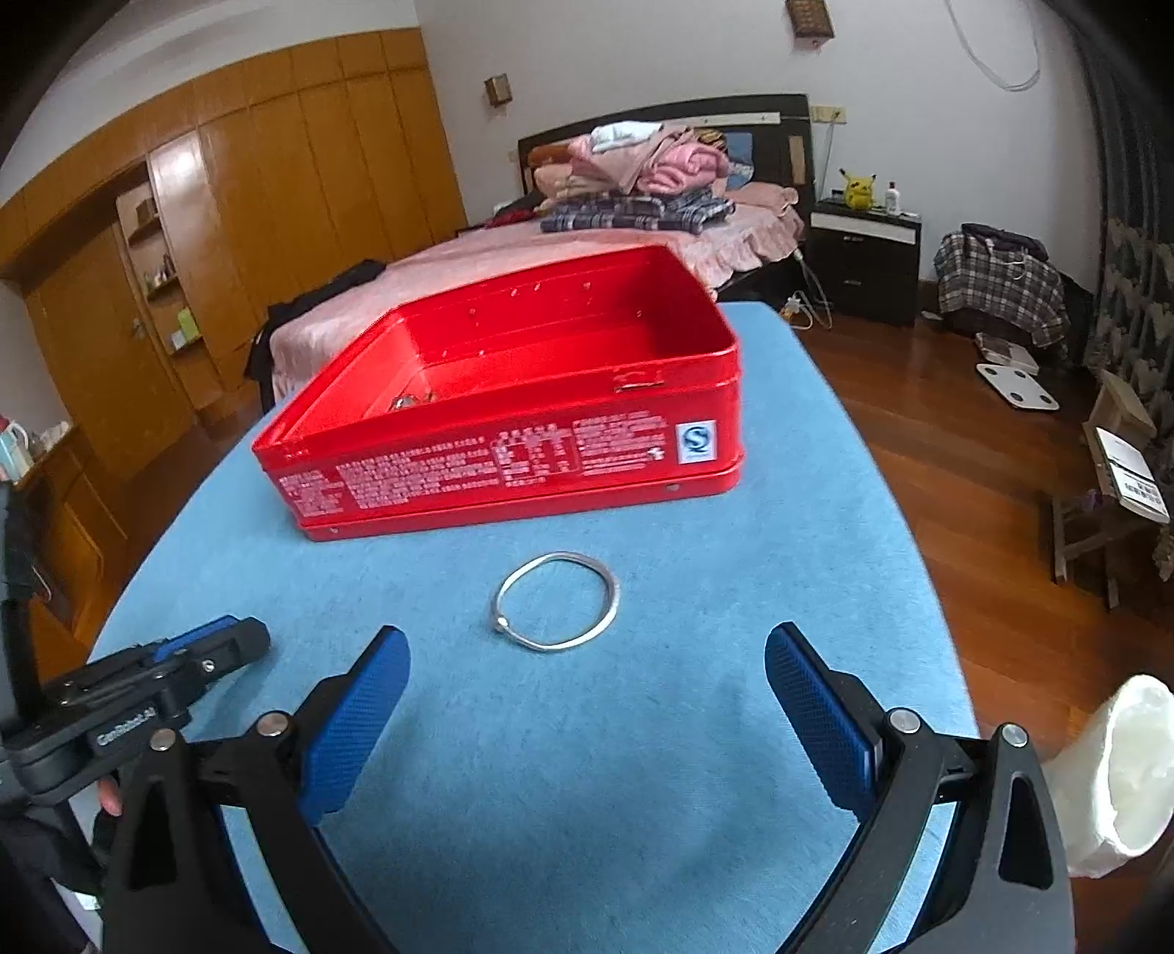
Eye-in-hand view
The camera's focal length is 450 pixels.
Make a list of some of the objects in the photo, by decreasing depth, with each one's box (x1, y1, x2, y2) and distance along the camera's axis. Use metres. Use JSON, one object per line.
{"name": "black nightstand", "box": [805, 200, 921, 325], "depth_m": 1.380}
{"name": "bed", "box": [269, 94, 814, 401], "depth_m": 1.369}
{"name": "yellow pikachu toy", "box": [839, 168, 876, 211], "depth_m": 1.245}
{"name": "plaid cloth", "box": [541, 188, 735, 235], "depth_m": 1.092}
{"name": "pink folded blanket", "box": [568, 125, 695, 194], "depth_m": 1.046}
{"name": "pink folded blanket", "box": [635, 141, 729, 194], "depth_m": 1.012}
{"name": "silver ring bracelet", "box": [491, 551, 620, 652], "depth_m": 0.165}
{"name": "red metal box", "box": [253, 246, 743, 540], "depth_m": 0.162}

